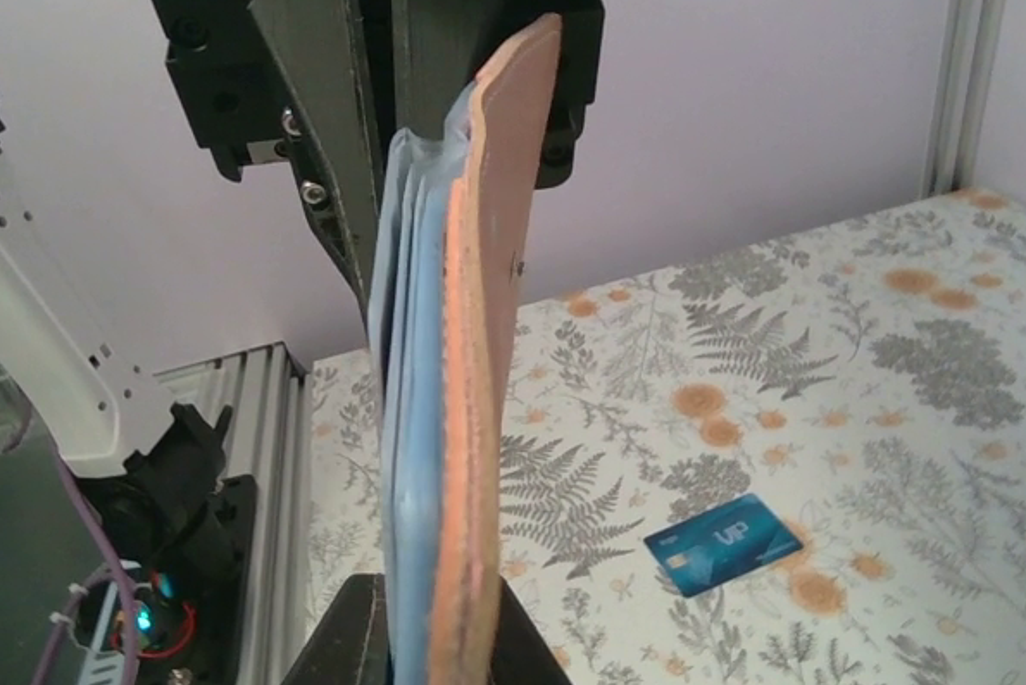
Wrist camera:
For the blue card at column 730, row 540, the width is 4.8 cm.
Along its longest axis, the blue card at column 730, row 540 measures 8.3 cm.
